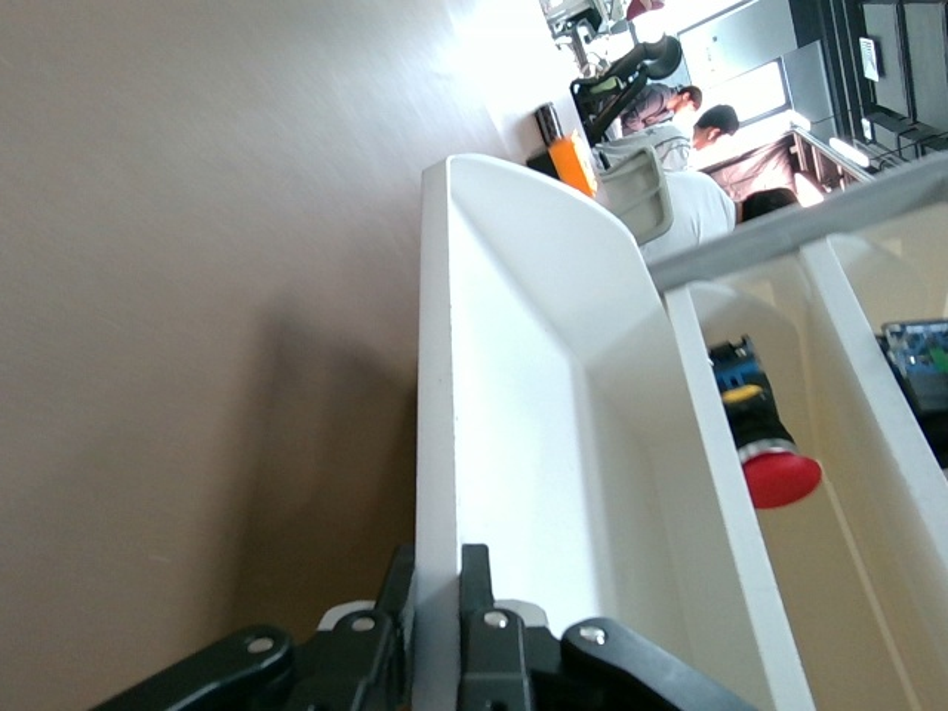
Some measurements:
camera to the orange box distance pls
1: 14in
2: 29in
2: 29in
